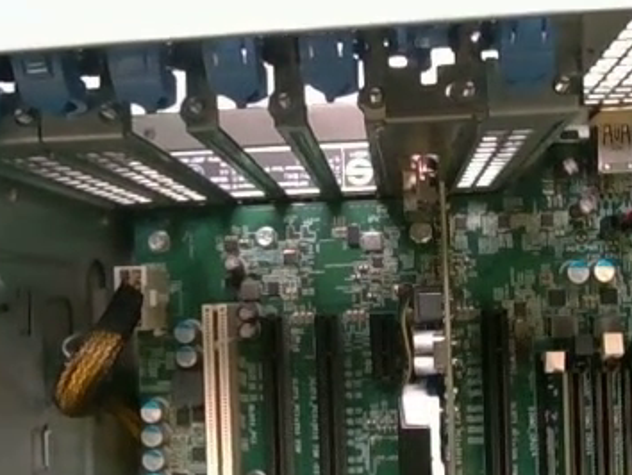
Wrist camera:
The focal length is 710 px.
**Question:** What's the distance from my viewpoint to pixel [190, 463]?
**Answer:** Maybe 263 millimeters.

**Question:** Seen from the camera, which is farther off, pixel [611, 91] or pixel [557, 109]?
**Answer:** Pixel [611, 91] lies farther out.

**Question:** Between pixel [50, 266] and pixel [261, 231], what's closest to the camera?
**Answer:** Pixel [50, 266] is closer.

